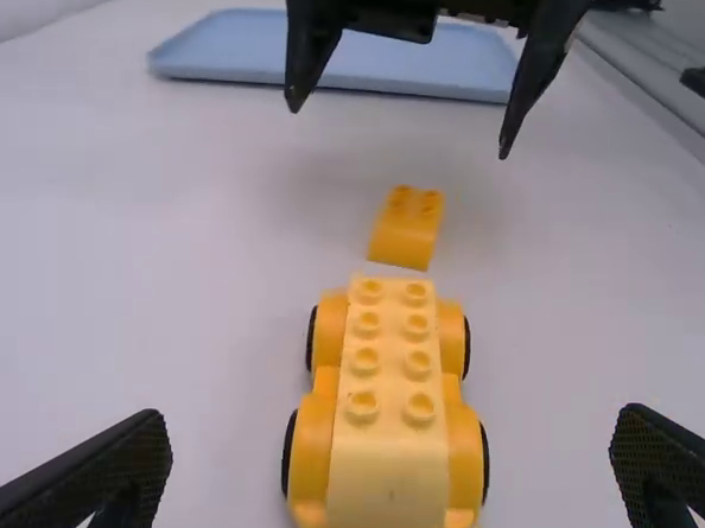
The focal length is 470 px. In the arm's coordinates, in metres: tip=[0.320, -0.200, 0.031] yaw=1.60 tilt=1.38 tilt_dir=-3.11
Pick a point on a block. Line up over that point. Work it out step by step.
Block: pixel (407, 224)
Where the gripper would land: (389, 522)
Error right in the image: about 0.008 m
Error up in the image: about 0.153 m
Image right, in the arm's axes = (cos(yaw), sin(yaw)) = (cos(1.60), sin(1.60)) = (-0.029, 1.000)
Image up, in the arm's axes = (-sin(yaw), cos(yaw)) = (-1.000, -0.029)
Move = error right * image right + error up * image up = 0.008 * (-0.029, 1.000) + 0.153 * (-1.000, -0.029) = (-0.153, 0.004) m
New position = tip + move = (0.320, -0.200) + (-0.153, 0.004) = (0.167, -0.196) m
Length of the move = sqrt((-0.153)^2 + 0.004^2) = 0.153 m
Lined up before the move (within 0.02 m)? 0.153 >= 0.02, so no
